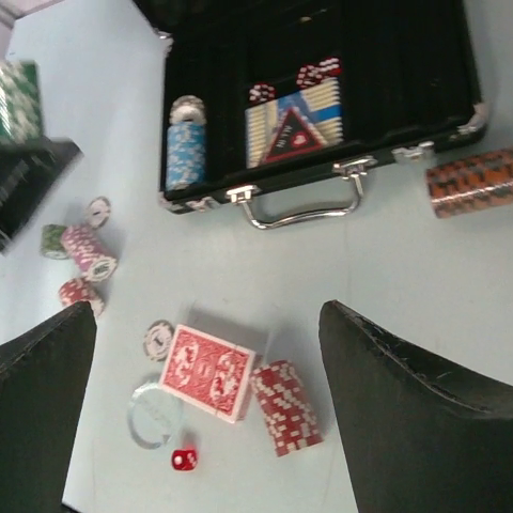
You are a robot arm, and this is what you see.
Along where the gripper points, the separation between its tips and the grey-and-white poker chip at pixel (160, 333) is 16.1 centimetres.
Along where the gripper points, the separation between its tips and the red die at pixel (185, 454) is 4.5 centimetres.
Along where the gripper points, the separation between its tips and the black rectangular briefcase at pixel (245, 42) is 40.2 centimetres.
Along where the gripper points, the separation between its tips and the red-backed rectangular card deck at pixel (207, 369) is 10.7 centimetres.
Aligning the TCP with the grey-and-white poker chip at pixel (160, 333) requires a shift to the left.
